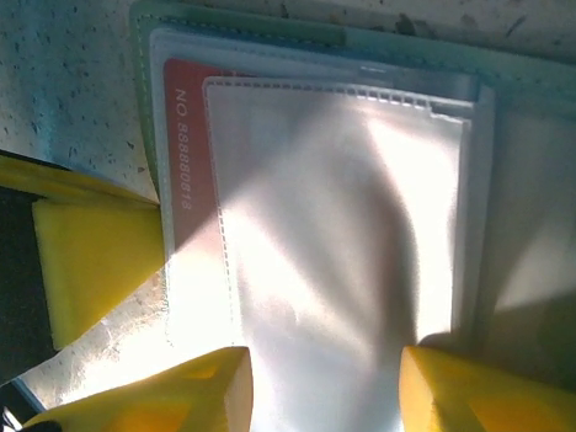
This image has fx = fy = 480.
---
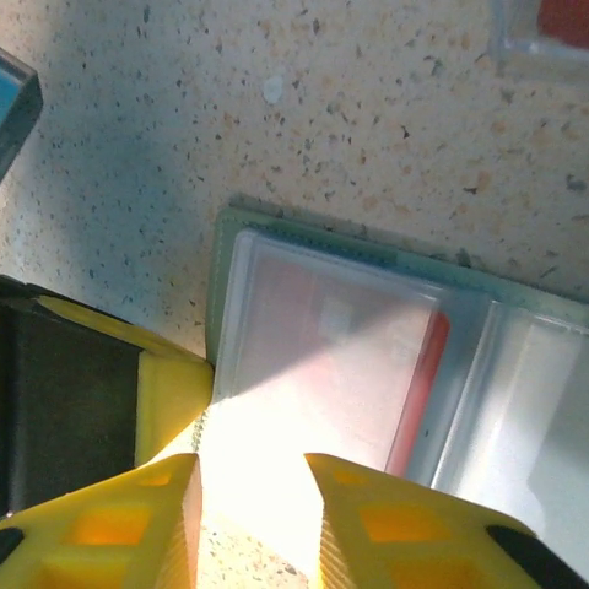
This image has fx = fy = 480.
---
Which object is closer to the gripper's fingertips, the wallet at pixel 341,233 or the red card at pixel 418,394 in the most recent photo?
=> the red card
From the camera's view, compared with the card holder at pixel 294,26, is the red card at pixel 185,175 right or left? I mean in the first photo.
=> left
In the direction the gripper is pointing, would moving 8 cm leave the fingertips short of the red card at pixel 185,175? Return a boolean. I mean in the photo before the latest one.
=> false
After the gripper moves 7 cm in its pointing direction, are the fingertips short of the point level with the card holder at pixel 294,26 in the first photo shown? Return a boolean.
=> false
